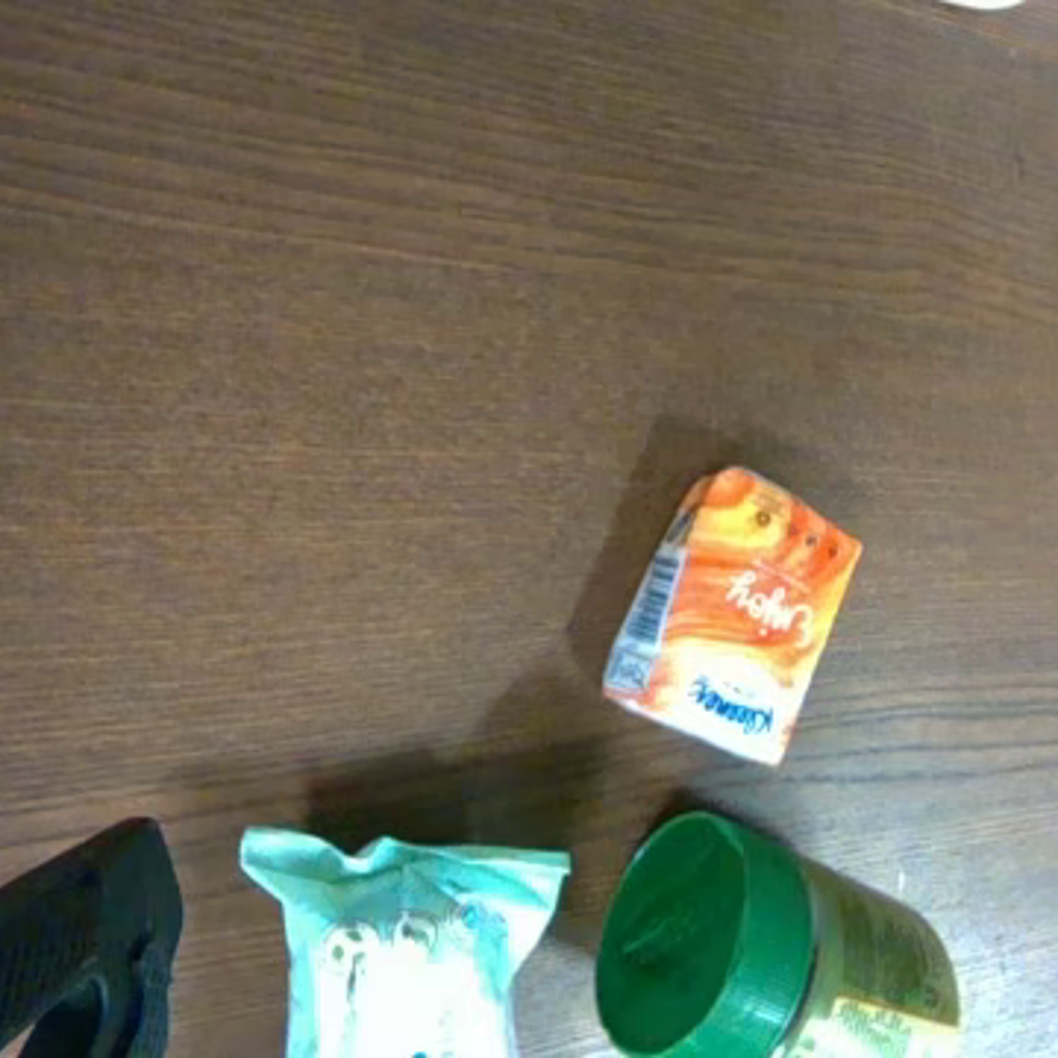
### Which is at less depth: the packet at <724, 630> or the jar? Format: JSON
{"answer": "jar"}

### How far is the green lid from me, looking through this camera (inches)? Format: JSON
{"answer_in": 9.4}

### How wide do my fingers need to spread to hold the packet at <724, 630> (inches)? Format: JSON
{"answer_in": 2.2}

